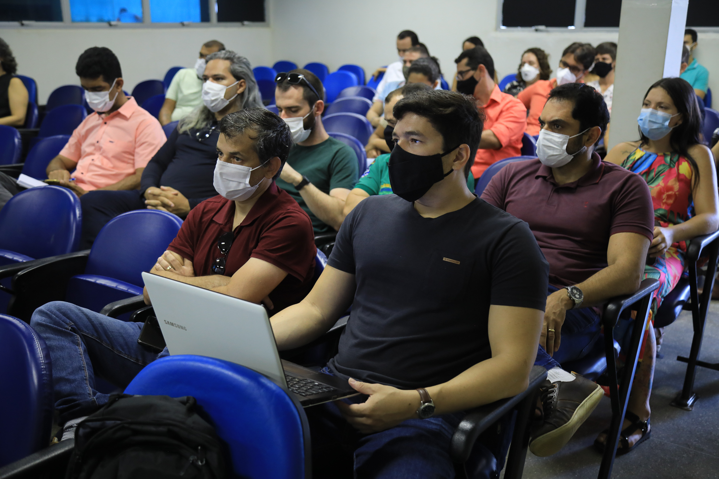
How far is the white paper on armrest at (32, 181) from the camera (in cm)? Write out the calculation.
Edge pixels: (19, 175), (46, 185)
Real size: about 15.6 cm
Size in pixels = sqrt((46 - 19)^2 + (185 - 175)^2) = 29 px
Focal length: about 580 px
Distance = focal length * real size / size in pixels = 580 * 15.6 / 29 = 312.0 cm
